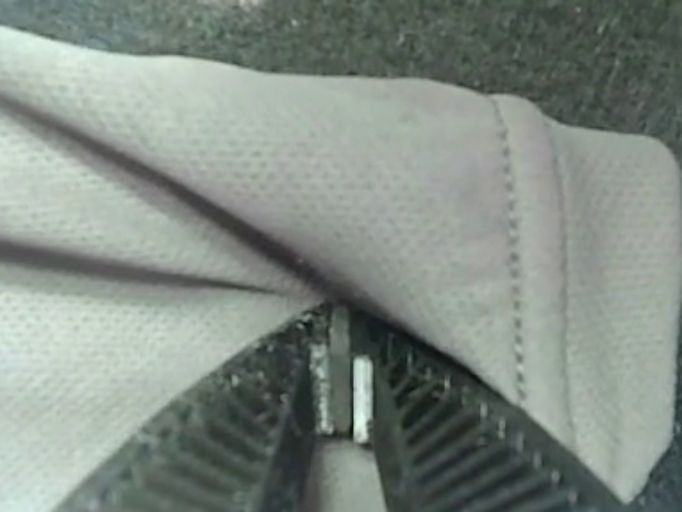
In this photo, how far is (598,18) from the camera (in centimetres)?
12.6

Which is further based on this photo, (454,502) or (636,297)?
(636,297)

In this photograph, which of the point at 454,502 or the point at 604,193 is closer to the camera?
the point at 454,502

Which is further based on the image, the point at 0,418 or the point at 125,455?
the point at 0,418

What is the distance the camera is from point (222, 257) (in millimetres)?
139

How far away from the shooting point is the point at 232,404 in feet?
0.395

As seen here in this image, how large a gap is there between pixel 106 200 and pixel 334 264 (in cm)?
3.9

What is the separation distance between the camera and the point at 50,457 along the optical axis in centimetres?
14.1

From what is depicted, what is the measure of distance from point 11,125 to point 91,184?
15 millimetres

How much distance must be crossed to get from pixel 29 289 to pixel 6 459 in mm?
28

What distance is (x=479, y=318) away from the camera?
0.429 feet

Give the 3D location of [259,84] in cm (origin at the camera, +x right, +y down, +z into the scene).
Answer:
(-1.3, -2.8, 12.9)

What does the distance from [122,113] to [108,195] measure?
0.57 inches

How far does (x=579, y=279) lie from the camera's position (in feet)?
0.451

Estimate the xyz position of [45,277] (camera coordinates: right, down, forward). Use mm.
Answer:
(-49, 3, 139)

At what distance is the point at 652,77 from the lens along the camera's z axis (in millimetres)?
127

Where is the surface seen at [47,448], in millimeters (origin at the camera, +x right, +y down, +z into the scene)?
(-49, 32, 141)

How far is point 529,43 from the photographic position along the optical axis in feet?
0.417

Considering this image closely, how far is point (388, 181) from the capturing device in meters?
0.127

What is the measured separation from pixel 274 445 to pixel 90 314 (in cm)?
4.6

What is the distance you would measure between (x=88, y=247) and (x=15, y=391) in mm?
27
